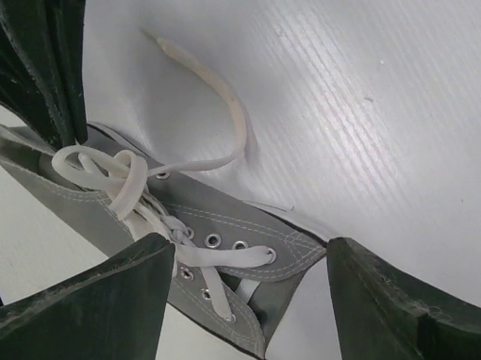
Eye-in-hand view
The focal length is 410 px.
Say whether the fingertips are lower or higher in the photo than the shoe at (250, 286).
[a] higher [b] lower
a
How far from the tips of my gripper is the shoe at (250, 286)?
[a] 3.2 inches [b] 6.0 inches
a
